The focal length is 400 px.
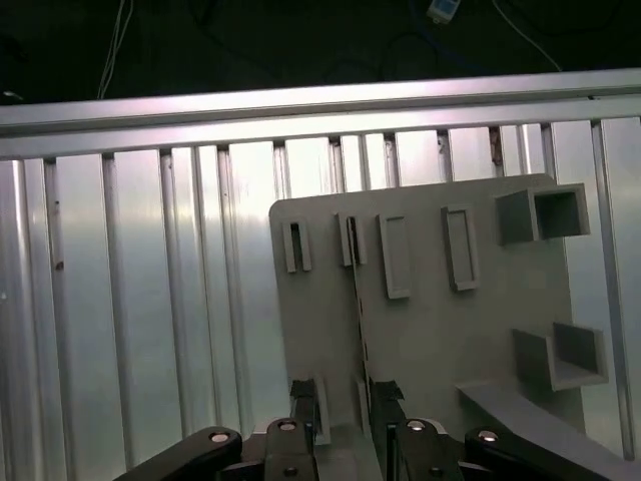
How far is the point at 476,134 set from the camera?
0.29m

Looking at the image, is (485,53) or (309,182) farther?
(485,53)

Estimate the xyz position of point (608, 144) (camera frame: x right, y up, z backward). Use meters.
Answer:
(0.219, 0.076, -0.297)

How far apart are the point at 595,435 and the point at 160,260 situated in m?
0.34

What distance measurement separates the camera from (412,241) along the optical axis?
27.7 centimetres

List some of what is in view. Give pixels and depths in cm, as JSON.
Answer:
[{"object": "gray holder plate", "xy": [441, 332], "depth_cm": 27.7}]

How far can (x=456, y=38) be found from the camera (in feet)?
3.75

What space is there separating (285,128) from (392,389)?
0.665 feet

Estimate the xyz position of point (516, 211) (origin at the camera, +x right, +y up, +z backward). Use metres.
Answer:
(0.129, 0.022, -0.259)

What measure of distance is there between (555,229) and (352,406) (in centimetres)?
18.7

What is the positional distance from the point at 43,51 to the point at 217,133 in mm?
1162

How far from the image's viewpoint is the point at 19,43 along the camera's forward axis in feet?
3.57

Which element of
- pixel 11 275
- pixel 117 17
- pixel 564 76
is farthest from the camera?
pixel 117 17

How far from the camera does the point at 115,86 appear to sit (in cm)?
109.2

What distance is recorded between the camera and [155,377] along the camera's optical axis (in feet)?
0.89

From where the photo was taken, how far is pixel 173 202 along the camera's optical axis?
28.0 cm

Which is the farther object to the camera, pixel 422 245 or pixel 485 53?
pixel 485 53

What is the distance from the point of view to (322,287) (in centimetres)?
27.4
